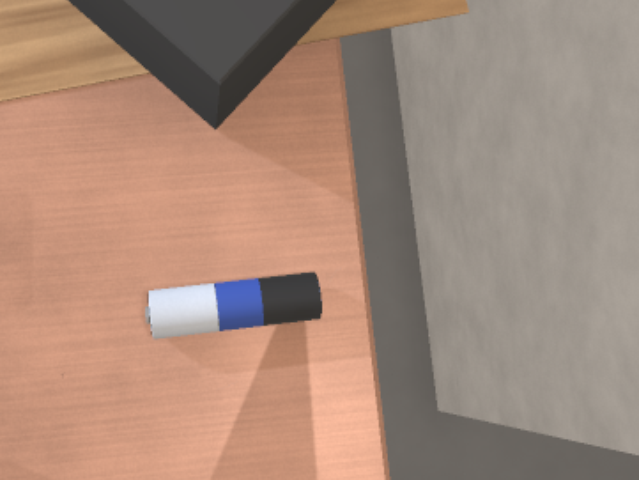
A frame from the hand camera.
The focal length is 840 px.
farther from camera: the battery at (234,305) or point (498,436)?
My answer is point (498,436).
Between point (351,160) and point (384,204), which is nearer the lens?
Point (351,160) is in front.
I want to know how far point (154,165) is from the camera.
About 25.8cm from the camera.
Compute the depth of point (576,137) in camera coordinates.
The depth is 65.0cm.
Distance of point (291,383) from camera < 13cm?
No
